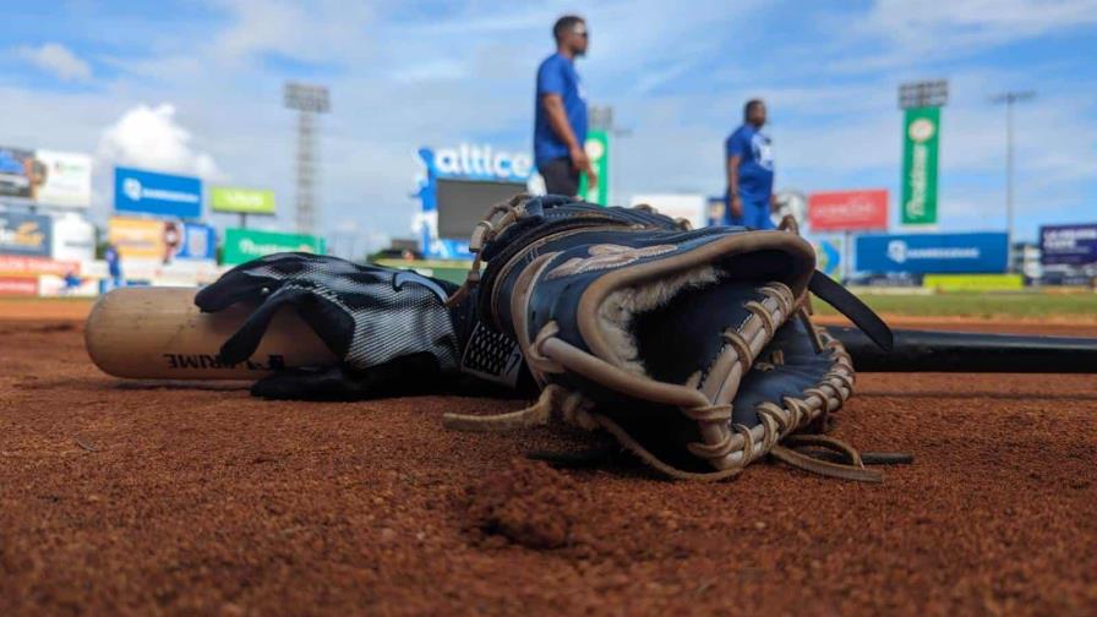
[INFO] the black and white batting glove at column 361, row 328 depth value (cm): 66.4
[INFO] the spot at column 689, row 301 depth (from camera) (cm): 49.4
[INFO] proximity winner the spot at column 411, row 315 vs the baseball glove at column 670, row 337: baseball glove at column 670, row 337
